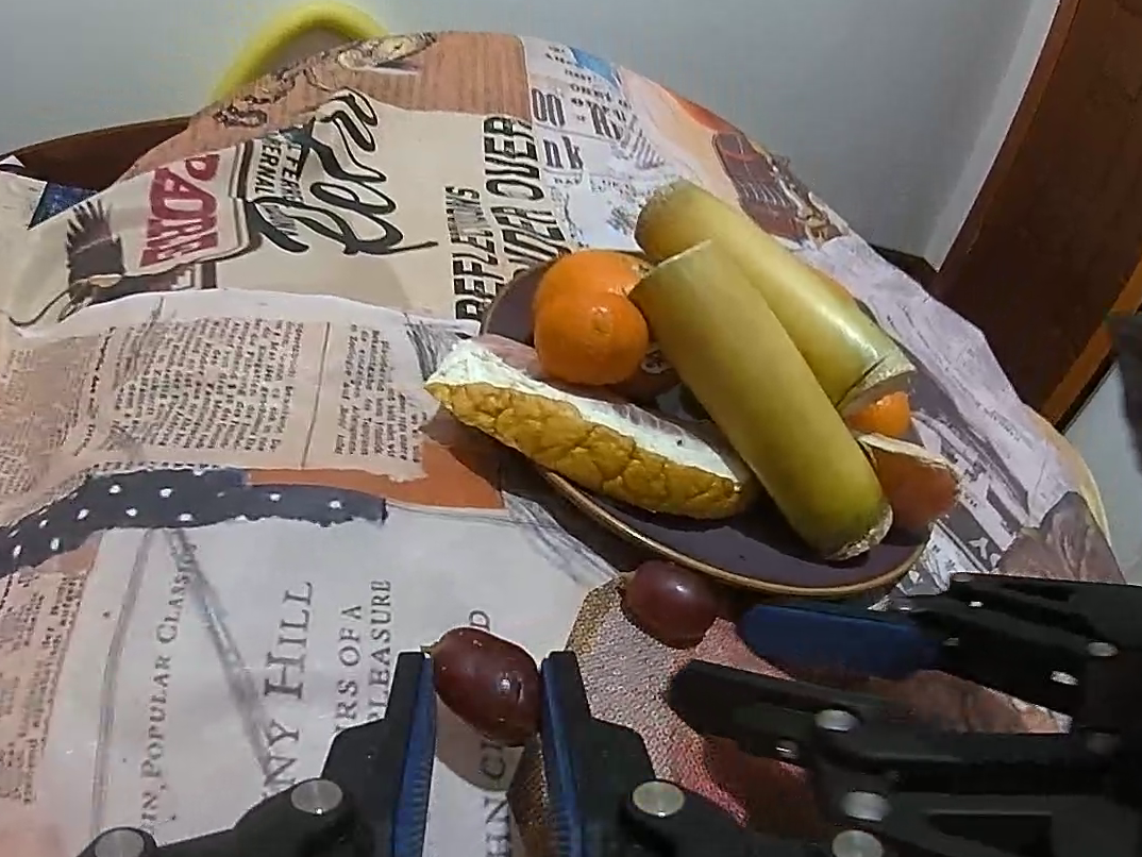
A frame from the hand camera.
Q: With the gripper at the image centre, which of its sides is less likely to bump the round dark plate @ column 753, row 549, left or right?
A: Left.
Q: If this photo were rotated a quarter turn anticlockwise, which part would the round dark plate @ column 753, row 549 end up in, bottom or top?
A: Top.
